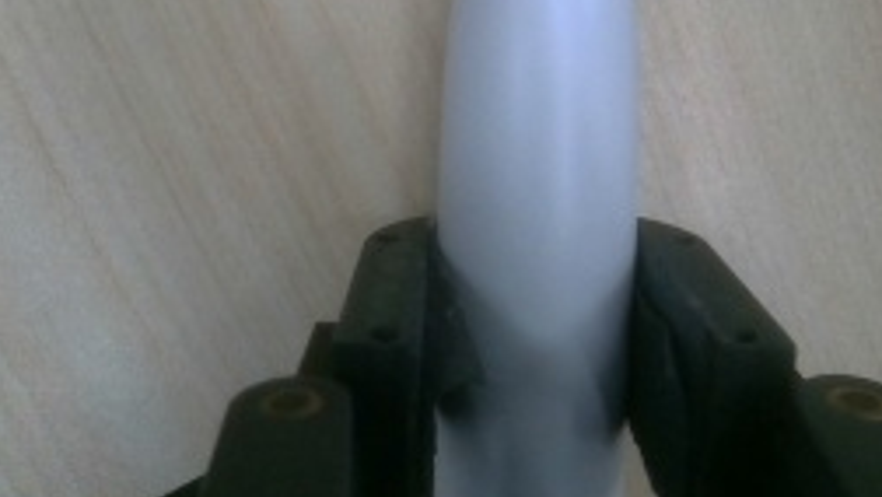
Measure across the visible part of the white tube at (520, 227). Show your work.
Real size ≈ 2.2 cm
Endpoints: (439, 227), (635, 227)
Size in the image = 635 - 439 = 196 px
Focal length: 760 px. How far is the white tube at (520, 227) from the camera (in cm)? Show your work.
Depth = focal length · real size / size in the image = 760 · 2.2 / 196 = 8.5 cm
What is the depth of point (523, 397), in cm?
8.5
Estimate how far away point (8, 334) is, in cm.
10.9
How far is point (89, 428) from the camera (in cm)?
11.3
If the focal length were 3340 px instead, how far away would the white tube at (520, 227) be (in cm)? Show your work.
Depth = focal length · real size / size in the image = 3340 · 2.2 / 196 = 37.5 cm
